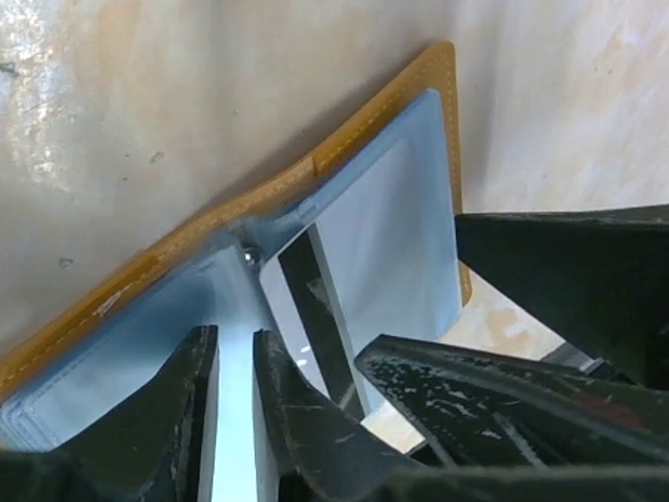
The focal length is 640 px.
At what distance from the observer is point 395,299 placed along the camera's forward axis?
193mm

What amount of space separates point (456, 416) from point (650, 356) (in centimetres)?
8.0

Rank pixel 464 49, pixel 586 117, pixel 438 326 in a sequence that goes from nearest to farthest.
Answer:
pixel 464 49 → pixel 438 326 → pixel 586 117

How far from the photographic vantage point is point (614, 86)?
0.900 ft

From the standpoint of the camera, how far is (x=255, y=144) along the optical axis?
148 mm

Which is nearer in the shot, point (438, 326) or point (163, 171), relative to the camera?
point (163, 171)

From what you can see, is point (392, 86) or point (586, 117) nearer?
point (392, 86)

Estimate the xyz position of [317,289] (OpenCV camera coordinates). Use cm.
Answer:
(-0.5, 1.0, 16.6)

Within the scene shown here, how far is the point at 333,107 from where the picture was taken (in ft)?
0.53

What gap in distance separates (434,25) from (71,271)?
116 mm

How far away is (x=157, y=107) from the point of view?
0.411 feet

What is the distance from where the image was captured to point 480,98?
0.21 meters

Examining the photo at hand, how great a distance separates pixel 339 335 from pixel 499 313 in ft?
0.40

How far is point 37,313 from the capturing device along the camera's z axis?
0.399ft

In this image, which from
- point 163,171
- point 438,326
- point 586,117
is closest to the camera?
point 163,171

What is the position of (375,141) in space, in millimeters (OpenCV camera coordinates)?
(9, -28, 166)

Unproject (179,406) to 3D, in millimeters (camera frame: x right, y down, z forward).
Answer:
(-23, 23, 93)

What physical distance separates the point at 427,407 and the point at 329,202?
57 millimetres

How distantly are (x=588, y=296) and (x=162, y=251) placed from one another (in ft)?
0.43

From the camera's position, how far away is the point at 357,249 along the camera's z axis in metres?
0.17

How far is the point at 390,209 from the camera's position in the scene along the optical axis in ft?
0.58

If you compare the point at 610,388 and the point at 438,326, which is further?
the point at 438,326

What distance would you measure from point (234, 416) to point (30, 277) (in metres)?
0.07
